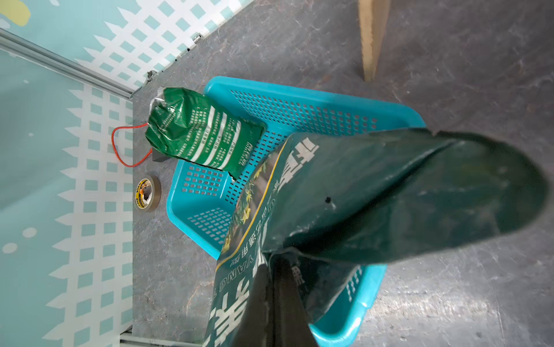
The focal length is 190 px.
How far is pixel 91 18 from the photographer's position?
0.49 m

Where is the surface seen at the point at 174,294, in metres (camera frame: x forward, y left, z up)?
(0.472, 0.240, -0.287)

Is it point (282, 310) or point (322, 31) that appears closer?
point (282, 310)

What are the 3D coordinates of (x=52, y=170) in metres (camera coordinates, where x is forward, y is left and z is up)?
(0.511, 0.584, -0.006)

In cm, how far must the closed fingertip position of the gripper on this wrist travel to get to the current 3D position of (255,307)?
2.7

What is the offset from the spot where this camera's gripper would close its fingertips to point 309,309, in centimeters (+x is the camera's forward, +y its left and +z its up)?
(0.0, -1.8, -1.4)

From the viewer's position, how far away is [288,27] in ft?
1.40

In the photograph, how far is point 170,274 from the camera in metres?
0.49

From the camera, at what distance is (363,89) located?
0.34 metres

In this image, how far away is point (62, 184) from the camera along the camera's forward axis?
523 millimetres

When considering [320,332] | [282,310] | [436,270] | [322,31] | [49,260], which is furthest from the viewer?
[49,260]

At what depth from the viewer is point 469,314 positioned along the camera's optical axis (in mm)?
237

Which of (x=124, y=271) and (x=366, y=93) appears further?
(x=124, y=271)

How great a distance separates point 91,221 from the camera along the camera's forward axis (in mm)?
556

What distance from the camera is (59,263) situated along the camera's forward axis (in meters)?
0.48

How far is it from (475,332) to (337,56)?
0.42 meters

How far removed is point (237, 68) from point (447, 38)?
0.40 metres

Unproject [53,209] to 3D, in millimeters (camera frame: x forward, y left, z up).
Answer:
(496, 562, -100)

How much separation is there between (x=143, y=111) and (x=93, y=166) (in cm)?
21.6

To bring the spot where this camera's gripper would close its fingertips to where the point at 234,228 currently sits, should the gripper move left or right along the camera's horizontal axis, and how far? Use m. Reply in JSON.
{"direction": "left", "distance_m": 0.036}

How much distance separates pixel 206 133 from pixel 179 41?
0.44 meters

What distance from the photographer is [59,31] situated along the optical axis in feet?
1.66

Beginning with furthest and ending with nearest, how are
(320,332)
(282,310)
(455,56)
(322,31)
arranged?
(322,31) > (455,56) > (320,332) > (282,310)

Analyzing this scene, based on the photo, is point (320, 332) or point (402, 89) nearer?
point (320, 332)

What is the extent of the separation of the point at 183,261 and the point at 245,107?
375mm

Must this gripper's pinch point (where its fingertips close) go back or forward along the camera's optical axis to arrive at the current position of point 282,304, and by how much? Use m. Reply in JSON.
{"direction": "back", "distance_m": 0.025}

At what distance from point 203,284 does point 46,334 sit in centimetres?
37.0
